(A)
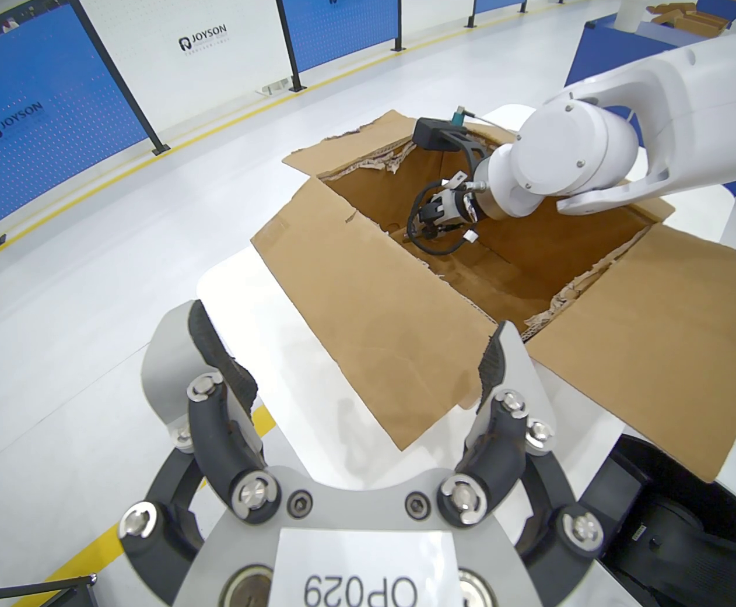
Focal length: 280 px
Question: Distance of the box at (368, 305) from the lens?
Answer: 0.251 m.

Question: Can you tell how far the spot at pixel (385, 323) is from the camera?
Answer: 0.241 m.

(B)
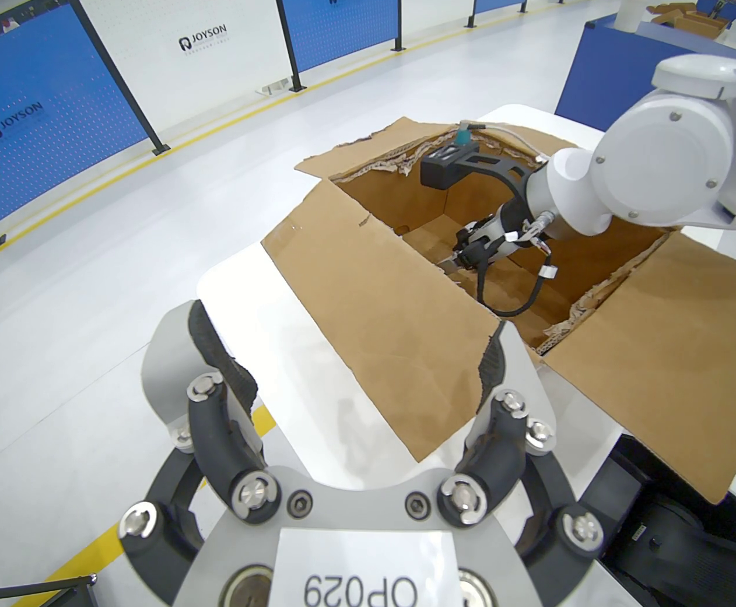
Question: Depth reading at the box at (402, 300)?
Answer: 0.243 m.

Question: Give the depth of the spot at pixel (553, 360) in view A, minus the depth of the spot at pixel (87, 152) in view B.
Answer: -1.659 m.

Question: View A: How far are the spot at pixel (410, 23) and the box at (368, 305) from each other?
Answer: 4.369 m.

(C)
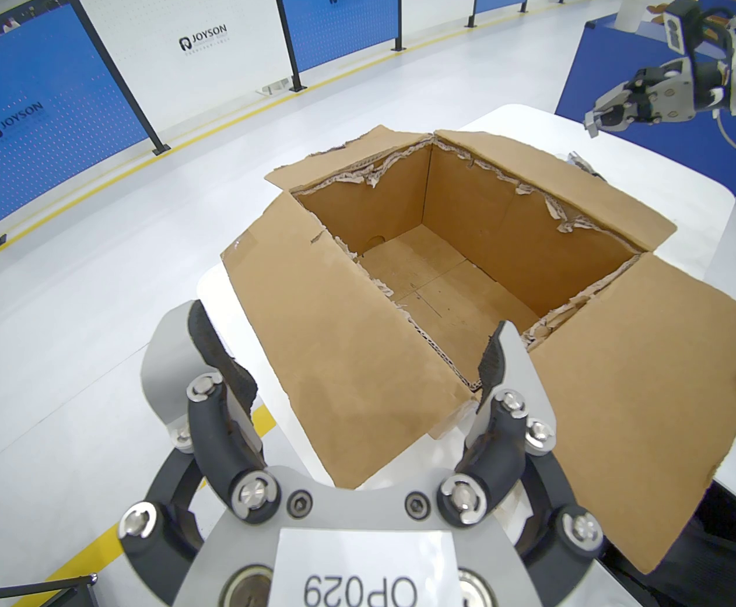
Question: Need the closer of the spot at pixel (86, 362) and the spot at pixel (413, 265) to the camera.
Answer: The spot at pixel (413, 265).

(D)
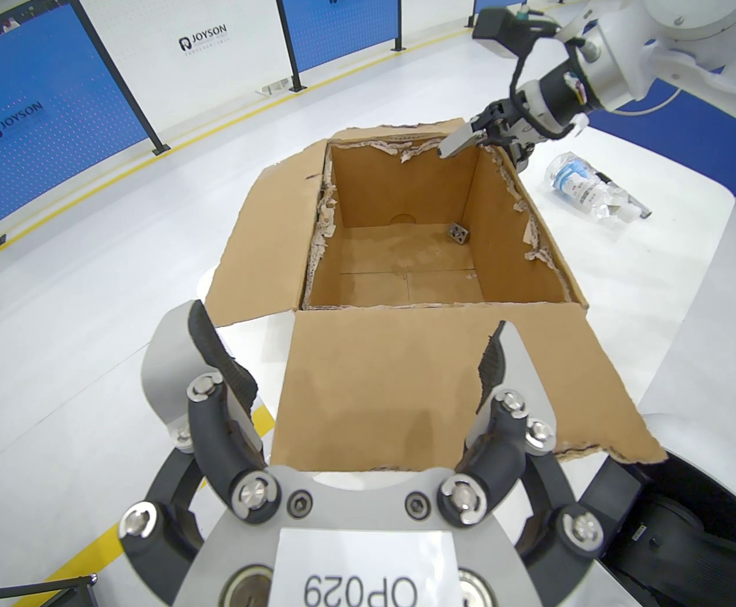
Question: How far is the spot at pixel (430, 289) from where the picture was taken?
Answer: 0.432 m.

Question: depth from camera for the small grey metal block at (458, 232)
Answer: 0.483 m.

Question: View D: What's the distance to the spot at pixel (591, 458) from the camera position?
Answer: 0.296 m.

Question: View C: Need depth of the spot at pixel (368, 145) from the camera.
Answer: 0.414 m.

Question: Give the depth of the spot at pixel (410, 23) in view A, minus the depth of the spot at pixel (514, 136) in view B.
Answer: 2.747 m.

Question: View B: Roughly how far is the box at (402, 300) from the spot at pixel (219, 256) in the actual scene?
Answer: 1.413 m.

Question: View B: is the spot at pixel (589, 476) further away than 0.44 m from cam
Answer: No.

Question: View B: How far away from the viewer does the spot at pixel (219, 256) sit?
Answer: 1.391 m.

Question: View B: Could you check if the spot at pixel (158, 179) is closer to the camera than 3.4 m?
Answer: Yes.

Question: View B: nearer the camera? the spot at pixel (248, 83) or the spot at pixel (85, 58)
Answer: The spot at pixel (85, 58).

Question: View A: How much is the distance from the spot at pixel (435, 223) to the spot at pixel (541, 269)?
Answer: 0.173 m.

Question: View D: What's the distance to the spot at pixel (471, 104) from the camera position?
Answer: 2.190 m.

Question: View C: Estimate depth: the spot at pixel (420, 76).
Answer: 2.605 m.

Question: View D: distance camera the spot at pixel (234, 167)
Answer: 1.885 m.

